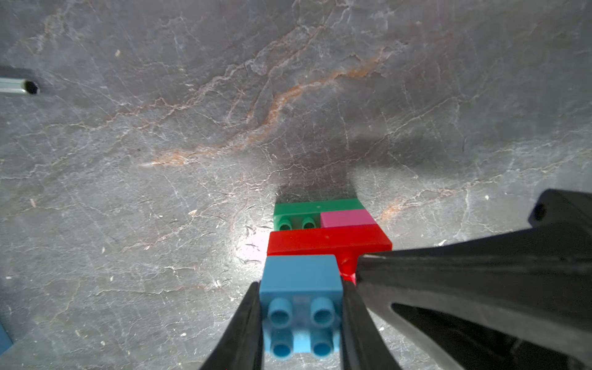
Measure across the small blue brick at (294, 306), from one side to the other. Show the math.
Physical size ≈ 3.1 cm
Edges: (261, 307), (341, 305)
Size in the image = √((341 − 261)² + (307 − 305)²) = 80 px
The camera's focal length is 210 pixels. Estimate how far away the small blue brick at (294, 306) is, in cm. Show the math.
Distance from the camera = focal length × physical size / size in the image = 210 × 3.1 / 80 = 8.1 cm
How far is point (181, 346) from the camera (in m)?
0.187
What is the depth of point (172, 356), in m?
0.190
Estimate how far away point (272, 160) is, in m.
0.146
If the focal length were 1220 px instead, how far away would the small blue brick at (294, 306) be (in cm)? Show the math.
Distance from the camera = focal length × physical size / size in the image = 1220 × 3.1 / 80 = 47.3 cm
